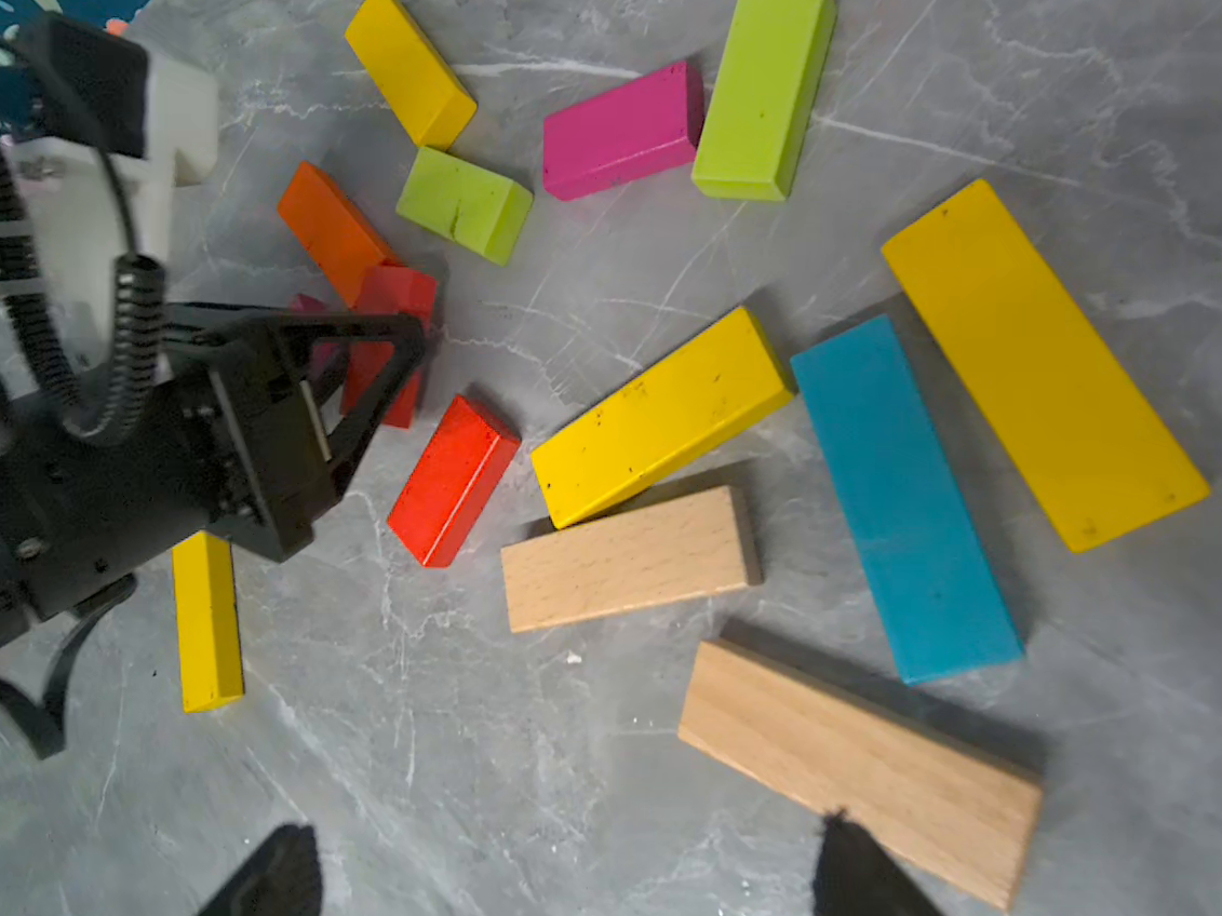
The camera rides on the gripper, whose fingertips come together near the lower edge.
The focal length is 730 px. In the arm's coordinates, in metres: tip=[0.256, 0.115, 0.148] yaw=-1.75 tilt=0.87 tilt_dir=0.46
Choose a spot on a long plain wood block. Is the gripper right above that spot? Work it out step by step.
Long plain wood block: pixel (860, 772)
Going straight down, the gripper lands at: (811, 737)
Error right in the picture ≈ 0.011 m
Error up in the picture ≈ -0.007 m
Picture right, in the arm's axes = (cos(yaw), sin(yaw)) = (cos(-1.75), sin(-1.75)) = (-0.178, -0.984)
Picture up, in the arm's axes = (-sin(yaw), cos(yaw)) = (0.984, -0.178)
Move = error right * picture right + error up * picture up = 0.011 * (-0.178, -0.984) + (-0.007) * (0.984, -0.178) = (-0.009, -0.010) m
Target = tip + move = (0.256, 0.115) + (-0.009, -0.010) = (0.247, 0.105) m
Distance to move = sqrt((-0.009)^2 + (-0.010)^2) = 0.013 m
Lined up (within 0.02 m)? 0.013 < 0.02, so yes
